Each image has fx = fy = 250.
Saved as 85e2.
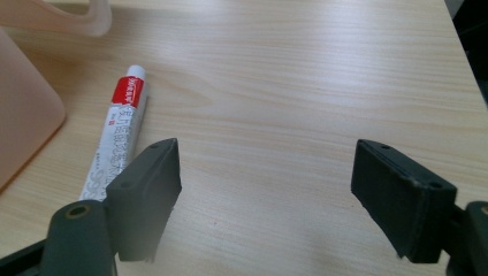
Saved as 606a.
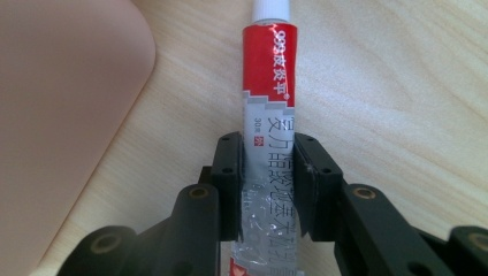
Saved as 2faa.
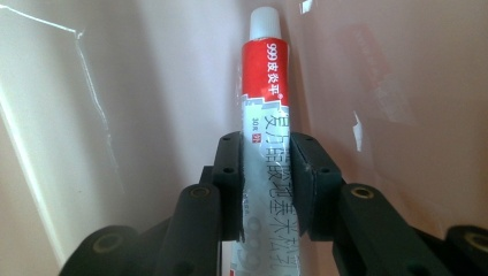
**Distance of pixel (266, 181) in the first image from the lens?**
15.3 cm

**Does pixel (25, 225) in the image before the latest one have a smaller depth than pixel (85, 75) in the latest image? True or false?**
true

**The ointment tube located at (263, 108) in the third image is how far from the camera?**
9.3 cm

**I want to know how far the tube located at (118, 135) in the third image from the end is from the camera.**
15.8 cm

